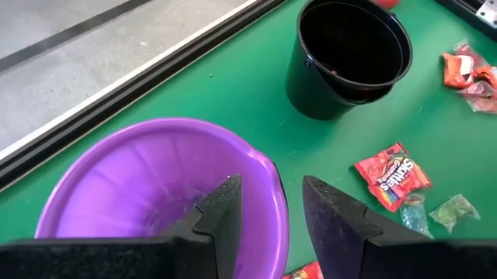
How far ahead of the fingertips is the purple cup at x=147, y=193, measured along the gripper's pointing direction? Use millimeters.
139 mm.

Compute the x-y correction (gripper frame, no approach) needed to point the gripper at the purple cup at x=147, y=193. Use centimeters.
Left: 12.2 cm, then down: 8.9 cm.

